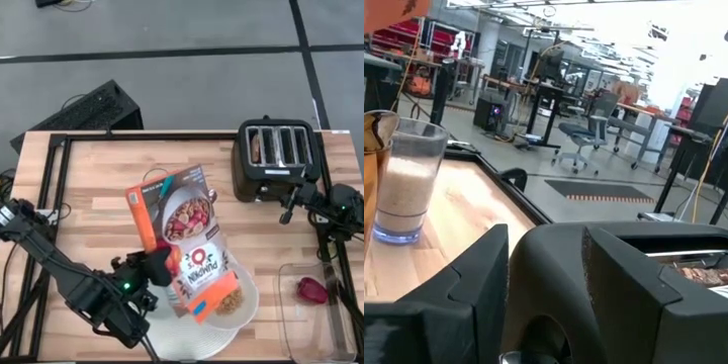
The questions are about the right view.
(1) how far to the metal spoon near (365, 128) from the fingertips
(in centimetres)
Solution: 20.2 cm
